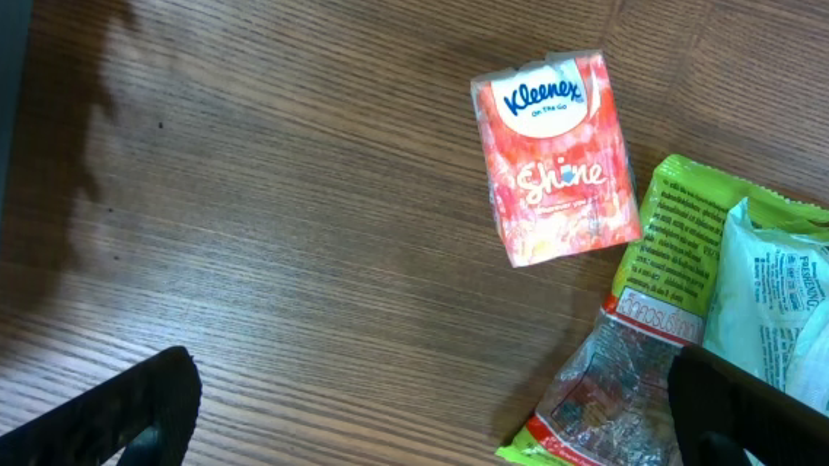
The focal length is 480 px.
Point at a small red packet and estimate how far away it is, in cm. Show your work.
Pixel: (563, 201)
Endpoints: (532, 63), (576, 253)
Size in pixels = sqrt((576 - 532)**2 + (253 - 63)**2) = 195 px
Real size ~ 7.5 cm
Distance = focal length * real size / size in pixels = 480 * 7.5 / 195 = 18.5 cm
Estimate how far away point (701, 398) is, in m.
0.084
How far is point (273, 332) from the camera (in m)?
0.225
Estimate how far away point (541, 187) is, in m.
0.179
